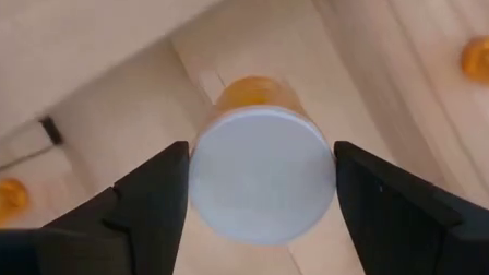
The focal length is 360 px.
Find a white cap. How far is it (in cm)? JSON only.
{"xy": [261, 176], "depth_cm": 11.0}
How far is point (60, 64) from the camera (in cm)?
15.3
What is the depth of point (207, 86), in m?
0.296
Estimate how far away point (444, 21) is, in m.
0.266
